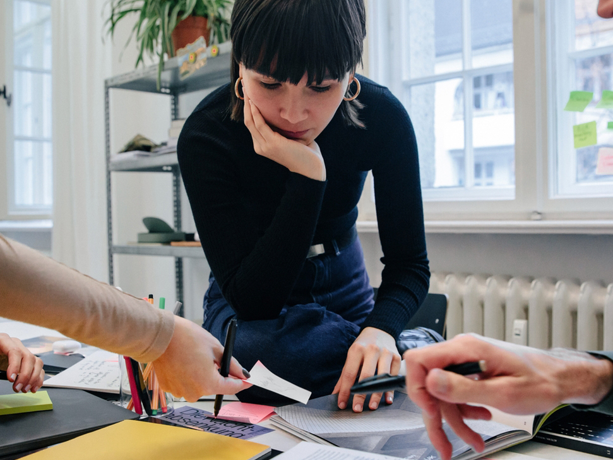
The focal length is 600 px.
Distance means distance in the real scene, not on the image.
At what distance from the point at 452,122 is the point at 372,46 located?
0.44 meters

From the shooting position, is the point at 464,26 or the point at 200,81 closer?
the point at 464,26

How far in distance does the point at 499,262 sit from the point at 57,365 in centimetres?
149

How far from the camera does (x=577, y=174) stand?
6.78ft

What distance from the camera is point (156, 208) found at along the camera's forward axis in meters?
3.13

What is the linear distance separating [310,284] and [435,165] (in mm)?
1374

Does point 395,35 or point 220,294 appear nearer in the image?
point 220,294

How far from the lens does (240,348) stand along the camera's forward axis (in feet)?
3.46

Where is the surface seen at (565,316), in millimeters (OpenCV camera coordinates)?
(797, 267, 1859)

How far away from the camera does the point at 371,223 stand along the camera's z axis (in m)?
2.30

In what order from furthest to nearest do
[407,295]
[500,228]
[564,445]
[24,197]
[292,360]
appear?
[24,197] → [500,228] → [407,295] → [292,360] → [564,445]

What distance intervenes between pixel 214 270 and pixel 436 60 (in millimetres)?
1584

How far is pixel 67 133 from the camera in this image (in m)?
3.30

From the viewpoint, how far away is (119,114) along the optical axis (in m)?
3.15

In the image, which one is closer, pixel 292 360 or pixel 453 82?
pixel 292 360

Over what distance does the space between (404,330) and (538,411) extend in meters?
0.61

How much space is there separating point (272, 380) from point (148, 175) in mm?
2494

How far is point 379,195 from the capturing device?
1.30 m

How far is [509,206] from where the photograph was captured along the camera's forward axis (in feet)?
6.90

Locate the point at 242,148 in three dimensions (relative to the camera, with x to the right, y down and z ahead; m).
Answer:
(-0.13, -0.17, 1.22)

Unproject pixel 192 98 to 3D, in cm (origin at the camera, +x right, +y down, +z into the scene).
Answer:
(-56, -64, 294)

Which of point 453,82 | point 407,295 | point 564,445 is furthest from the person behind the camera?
point 453,82

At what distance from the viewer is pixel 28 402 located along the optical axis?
85cm
